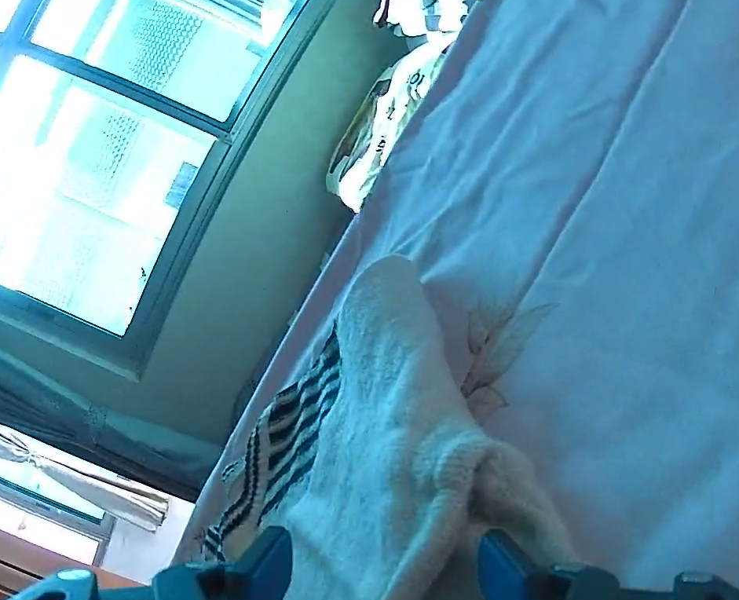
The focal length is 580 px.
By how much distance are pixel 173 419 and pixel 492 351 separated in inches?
79.41

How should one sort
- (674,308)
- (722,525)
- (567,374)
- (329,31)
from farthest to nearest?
(329,31) → (567,374) → (674,308) → (722,525)

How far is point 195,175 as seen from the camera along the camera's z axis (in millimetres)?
1976

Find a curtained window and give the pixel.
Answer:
(33, 115)

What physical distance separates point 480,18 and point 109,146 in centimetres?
179.2

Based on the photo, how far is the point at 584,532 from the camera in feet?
0.462

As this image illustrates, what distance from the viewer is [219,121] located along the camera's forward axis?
1920mm

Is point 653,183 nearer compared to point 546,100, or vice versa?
point 653,183

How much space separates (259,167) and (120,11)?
79.7 centimetres

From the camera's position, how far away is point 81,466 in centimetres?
356.5

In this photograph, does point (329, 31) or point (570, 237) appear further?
point (329, 31)

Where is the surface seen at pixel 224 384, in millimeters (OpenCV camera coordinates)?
(-524, 293, 2048)

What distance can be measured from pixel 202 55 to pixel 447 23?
941 mm

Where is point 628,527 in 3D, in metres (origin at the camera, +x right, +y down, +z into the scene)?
(0.066, 0.055, 0.129)

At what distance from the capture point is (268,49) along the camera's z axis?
188.5 cm

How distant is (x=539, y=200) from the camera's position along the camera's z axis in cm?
24.7

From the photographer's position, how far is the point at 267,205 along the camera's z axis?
193.0 centimetres

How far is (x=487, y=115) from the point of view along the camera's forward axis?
13.68 inches
